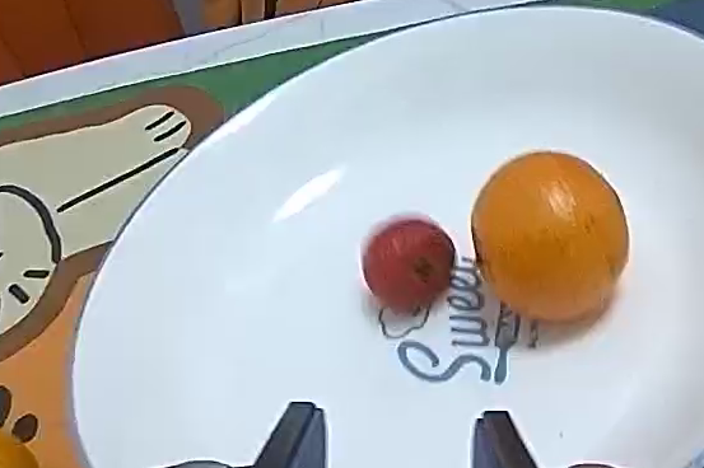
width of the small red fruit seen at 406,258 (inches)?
1.0
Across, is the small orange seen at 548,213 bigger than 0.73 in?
yep
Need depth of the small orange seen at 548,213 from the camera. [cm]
23.1
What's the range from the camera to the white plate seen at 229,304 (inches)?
11.6
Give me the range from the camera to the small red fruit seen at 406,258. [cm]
26.4
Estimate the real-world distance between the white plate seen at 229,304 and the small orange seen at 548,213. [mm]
114
